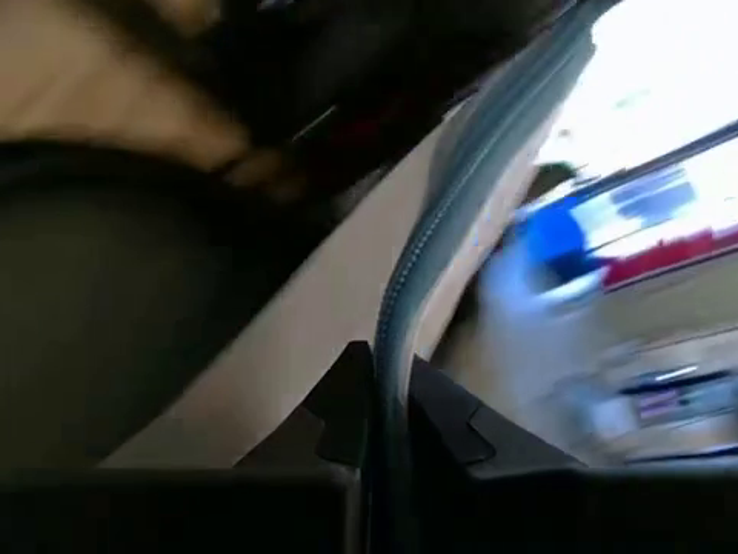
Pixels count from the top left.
Tell me the distance from the camera to the surface at (105,479).
Maybe 3.3 cm.

Checking: how far is the surface at (229,150) from my camera right now?
It's 48.3 cm away.

Along the viewing direction, how far away is the surface at (108,140)?
Estimated at 37.9 cm.

ok so the surface at (65,76) and the surface at (174,48), which one is further away from the camera in this shot
My answer is the surface at (174,48).

